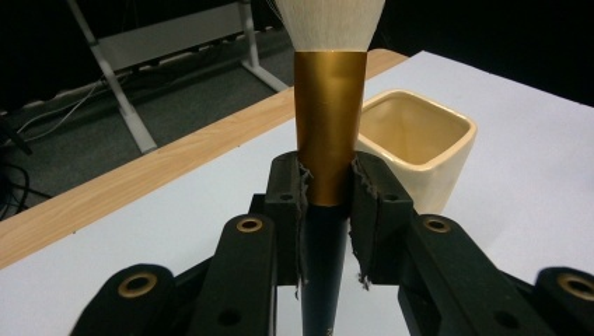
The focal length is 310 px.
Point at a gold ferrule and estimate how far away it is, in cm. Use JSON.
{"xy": [328, 70], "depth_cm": 7.6}
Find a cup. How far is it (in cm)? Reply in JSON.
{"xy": [415, 133], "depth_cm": 27.3}
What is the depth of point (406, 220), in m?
0.072
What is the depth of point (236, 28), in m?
1.706
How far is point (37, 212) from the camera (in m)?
0.357
